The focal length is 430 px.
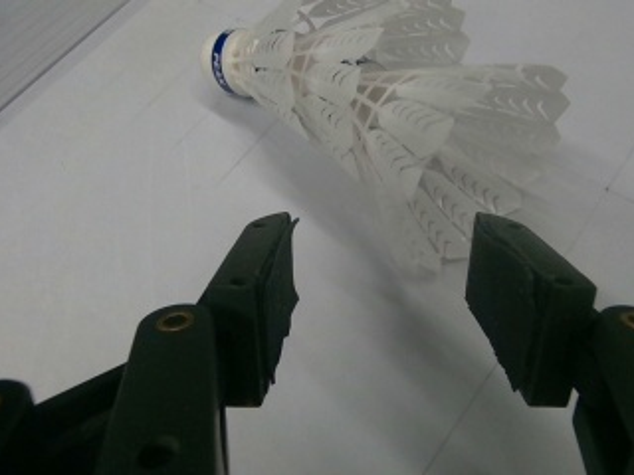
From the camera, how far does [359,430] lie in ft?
0.408

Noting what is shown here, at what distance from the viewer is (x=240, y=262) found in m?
0.083

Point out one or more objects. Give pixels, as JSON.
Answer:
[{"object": "shuttlecock", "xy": [395, 109]}]

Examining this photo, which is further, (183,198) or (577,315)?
(183,198)

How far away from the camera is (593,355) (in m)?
0.065

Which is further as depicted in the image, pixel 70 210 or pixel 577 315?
pixel 70 210

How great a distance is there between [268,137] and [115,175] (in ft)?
0.223

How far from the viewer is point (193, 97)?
19.7 cm

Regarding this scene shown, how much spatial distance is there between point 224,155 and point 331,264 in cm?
6.8

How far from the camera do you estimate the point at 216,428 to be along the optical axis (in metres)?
0.051

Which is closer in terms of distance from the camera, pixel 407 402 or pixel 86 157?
pixel 407 402

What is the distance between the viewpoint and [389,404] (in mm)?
125

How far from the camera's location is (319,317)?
14.1 centimetres

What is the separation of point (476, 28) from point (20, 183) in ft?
0.689

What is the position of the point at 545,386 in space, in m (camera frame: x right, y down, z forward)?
(0.040, 0.026, 0.073)

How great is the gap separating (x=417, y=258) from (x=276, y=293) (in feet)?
0.231

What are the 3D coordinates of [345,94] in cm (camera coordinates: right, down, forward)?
(0.8, -4.0, 12.1)

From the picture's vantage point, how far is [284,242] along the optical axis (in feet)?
0.308
